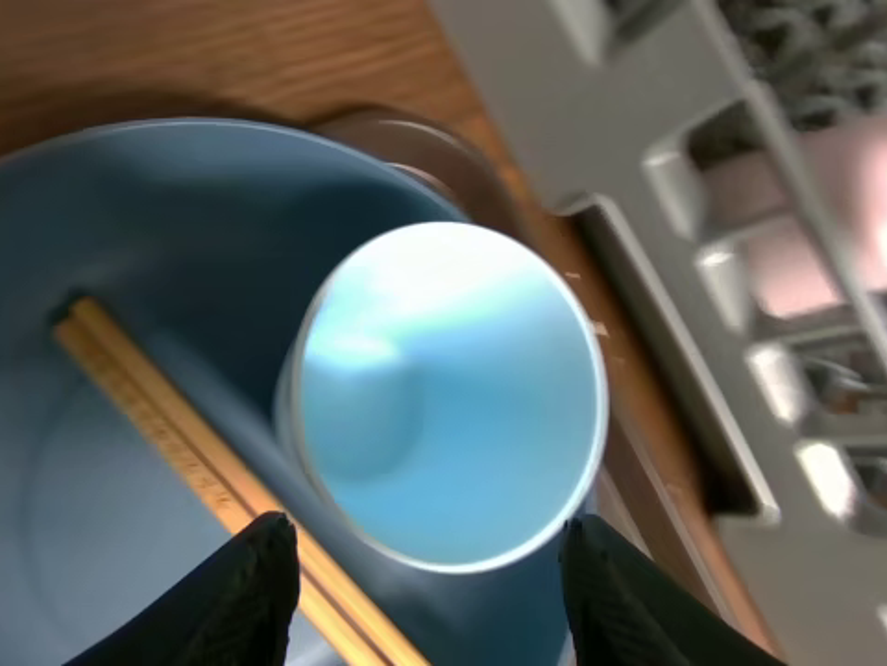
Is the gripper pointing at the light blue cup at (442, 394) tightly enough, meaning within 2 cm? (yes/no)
no
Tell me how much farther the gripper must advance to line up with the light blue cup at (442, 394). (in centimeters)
9.9
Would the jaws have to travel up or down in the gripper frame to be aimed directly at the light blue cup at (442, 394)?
down
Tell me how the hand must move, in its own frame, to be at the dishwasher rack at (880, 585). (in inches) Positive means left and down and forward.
-6.5, 4.1, 3.2
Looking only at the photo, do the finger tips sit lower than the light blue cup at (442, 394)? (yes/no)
yes
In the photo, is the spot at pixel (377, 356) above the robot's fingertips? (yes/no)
yes
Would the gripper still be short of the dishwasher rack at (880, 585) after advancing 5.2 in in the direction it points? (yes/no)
no
